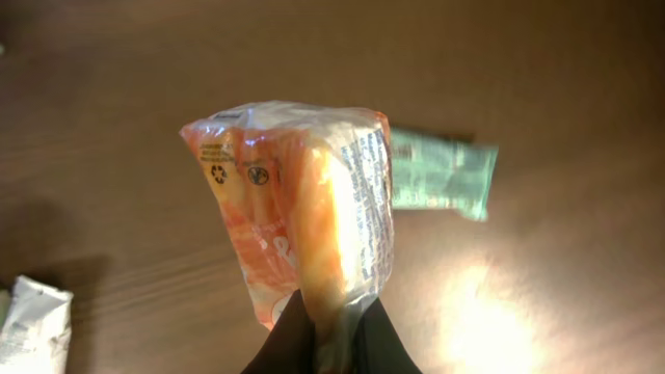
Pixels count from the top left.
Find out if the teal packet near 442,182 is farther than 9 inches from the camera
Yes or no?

yes

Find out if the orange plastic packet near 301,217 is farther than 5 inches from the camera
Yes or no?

no

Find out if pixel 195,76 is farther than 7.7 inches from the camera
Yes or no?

yes

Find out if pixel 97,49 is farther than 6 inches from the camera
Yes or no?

yes

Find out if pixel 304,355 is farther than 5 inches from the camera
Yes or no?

no

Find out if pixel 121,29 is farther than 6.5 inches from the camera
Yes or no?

yes

